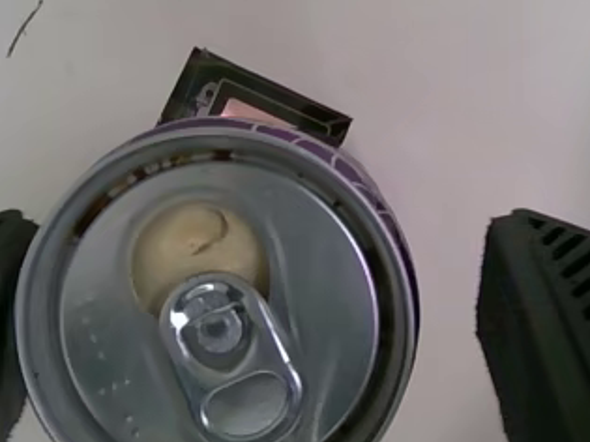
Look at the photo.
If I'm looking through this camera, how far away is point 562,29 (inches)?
9.4
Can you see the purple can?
Yes.
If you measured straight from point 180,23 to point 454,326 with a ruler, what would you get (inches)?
5.5
